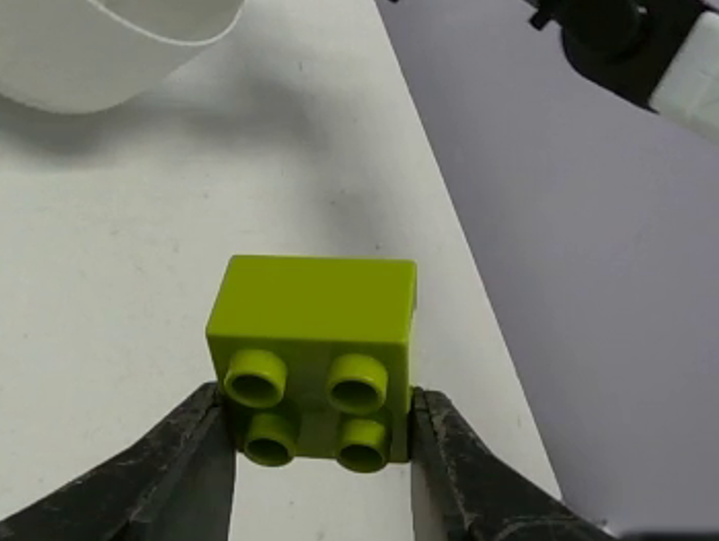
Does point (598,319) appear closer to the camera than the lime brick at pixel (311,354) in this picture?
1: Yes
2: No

2

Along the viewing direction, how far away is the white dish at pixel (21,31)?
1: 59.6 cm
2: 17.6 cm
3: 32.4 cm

3

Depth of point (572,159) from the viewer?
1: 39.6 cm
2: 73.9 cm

2

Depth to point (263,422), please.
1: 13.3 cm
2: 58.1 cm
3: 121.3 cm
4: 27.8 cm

1

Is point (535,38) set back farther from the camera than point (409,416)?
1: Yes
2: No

1

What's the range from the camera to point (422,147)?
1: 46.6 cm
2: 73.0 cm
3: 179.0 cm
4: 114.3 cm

2

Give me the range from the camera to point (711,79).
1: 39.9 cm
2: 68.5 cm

1

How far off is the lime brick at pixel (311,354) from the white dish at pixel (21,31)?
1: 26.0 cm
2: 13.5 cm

1

